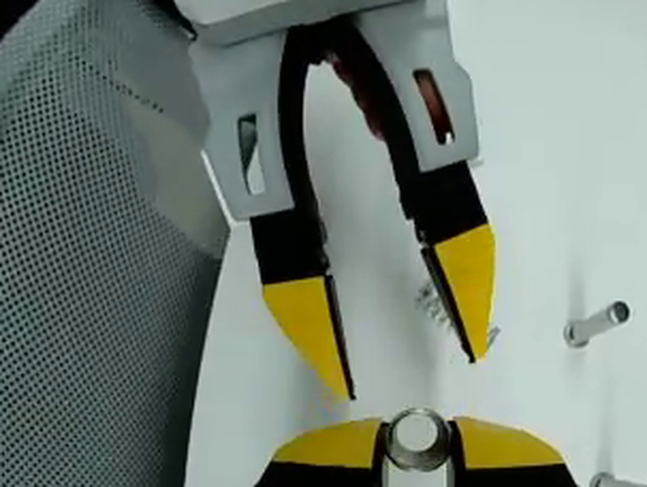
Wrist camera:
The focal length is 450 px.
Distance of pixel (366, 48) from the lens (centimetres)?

It's roughly 13.5 centimetres from the lens.

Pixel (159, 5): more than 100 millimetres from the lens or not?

Yes

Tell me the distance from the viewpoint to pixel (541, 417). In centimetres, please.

It's roughly 21.8 centimetres from the lens.

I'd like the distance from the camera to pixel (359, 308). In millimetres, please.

259 millimetres, roughly.

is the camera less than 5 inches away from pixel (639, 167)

No

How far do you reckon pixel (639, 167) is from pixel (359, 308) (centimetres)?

approx 22.6 centimetres

